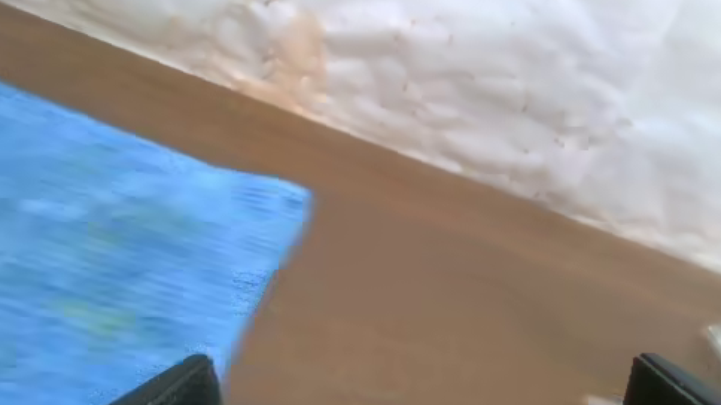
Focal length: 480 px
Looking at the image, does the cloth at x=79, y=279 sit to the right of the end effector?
No
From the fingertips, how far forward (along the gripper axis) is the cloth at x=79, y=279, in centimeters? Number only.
15.2
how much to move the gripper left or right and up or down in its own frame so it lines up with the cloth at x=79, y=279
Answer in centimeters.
20.8 to the left, then 9.2 down
